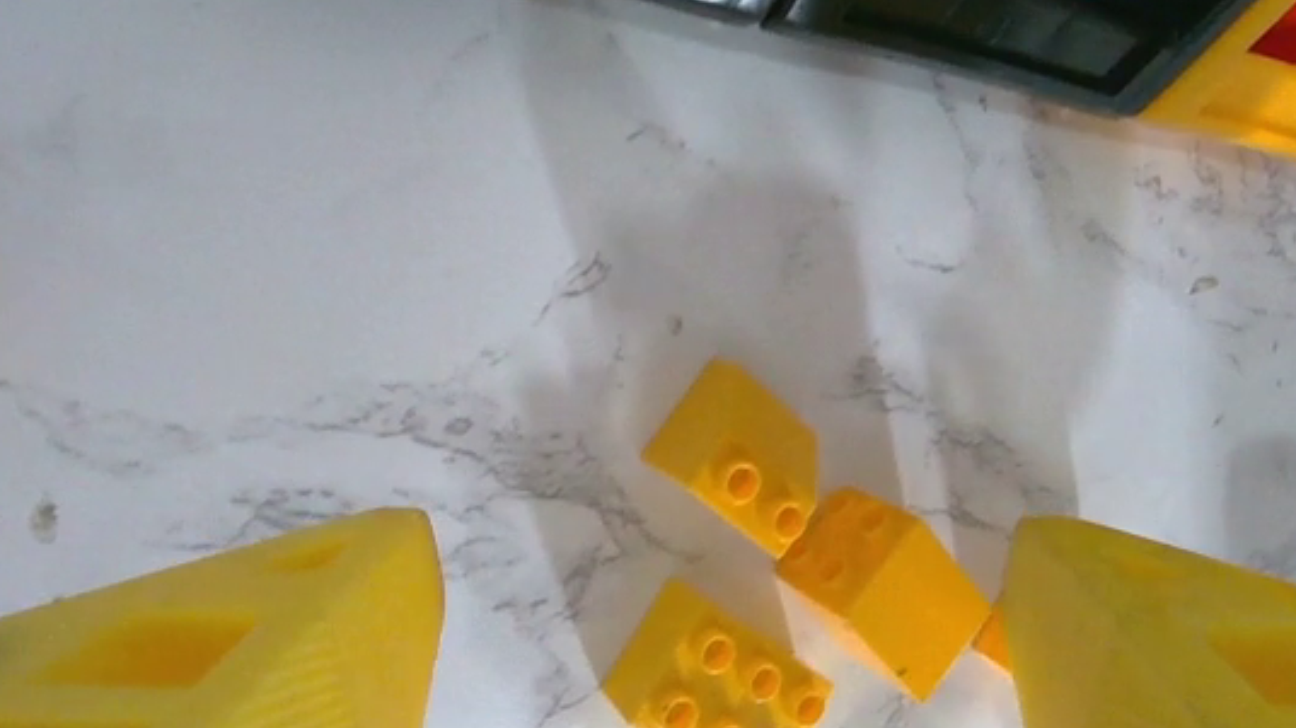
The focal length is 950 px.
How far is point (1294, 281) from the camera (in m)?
0.351
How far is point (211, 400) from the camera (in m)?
0.189
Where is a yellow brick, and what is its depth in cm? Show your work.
Location: (731, 443)
Endpoints: (680, 404), (814, 504)
Size in the image = sqrt((814 - 680)^2 + (504 - 404)^2) = 167 px
Real size ≈ 4.0 cm
Depth = focal length * real size / size in the image = 950 * 4.0 / 167 = 22.8 cm
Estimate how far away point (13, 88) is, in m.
0.172
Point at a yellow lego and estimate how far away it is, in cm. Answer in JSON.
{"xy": [699, 683], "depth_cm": 22.1}
